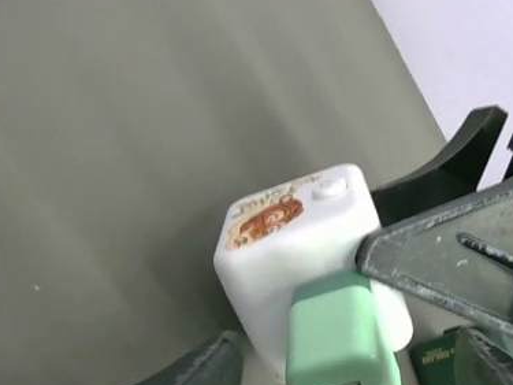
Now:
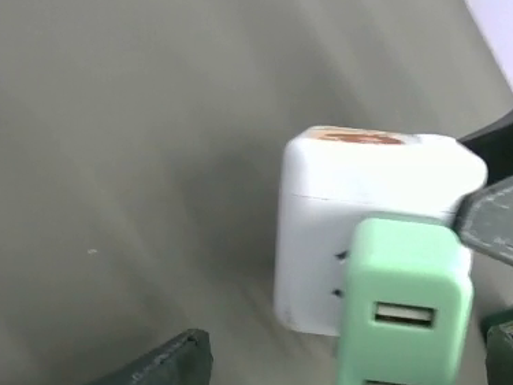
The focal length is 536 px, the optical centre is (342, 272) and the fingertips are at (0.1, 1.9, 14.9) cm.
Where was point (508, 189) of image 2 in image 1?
[401, 229]
